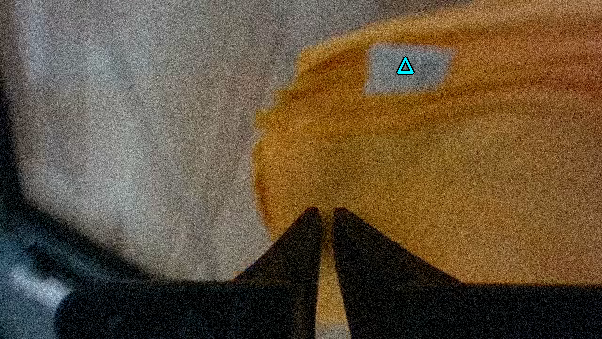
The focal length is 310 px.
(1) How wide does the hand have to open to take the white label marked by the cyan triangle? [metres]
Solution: 0.018
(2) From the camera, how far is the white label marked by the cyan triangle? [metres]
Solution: 0.121
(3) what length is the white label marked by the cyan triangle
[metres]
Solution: 0.031
